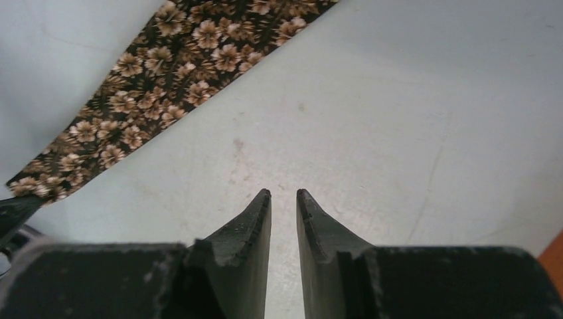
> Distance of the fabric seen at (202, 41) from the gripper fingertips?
About 16.4 centimeters.
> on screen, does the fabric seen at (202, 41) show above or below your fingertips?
Above.
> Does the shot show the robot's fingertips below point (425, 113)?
Yes.
